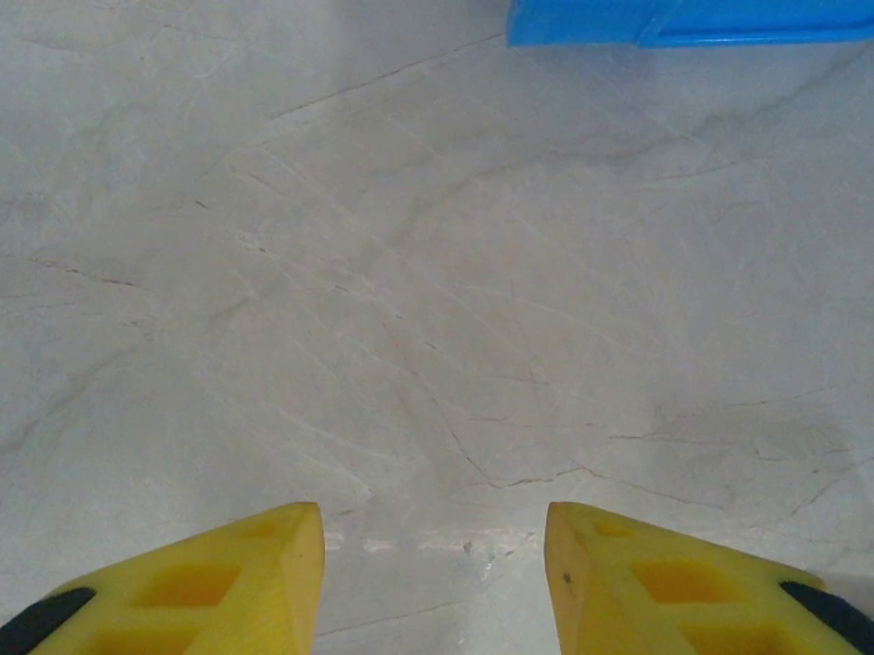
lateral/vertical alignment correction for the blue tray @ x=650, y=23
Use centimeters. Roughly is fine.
right 6 centimetres, up 8 centimetres

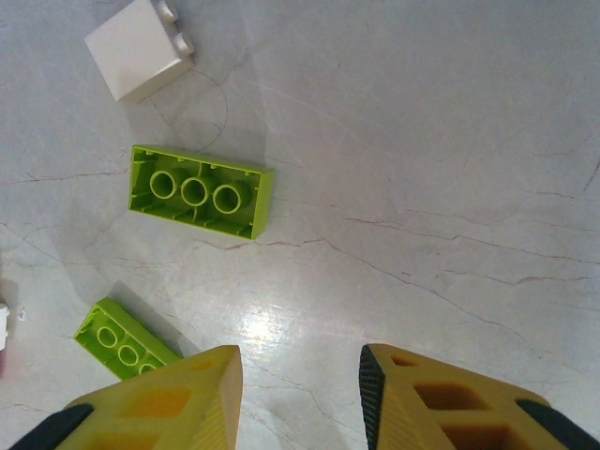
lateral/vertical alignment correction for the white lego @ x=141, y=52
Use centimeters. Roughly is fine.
left 7 centimetres, up 7 centimetres

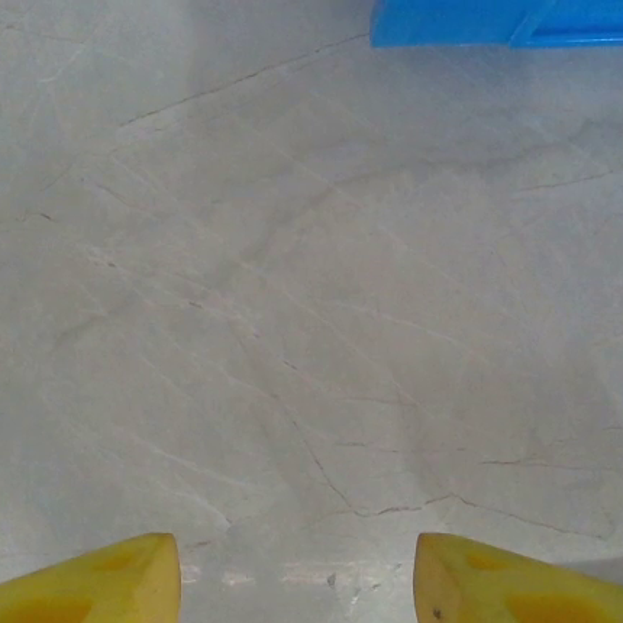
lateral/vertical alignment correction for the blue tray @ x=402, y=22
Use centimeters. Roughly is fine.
right 3 centimetres, up 8 centimetres

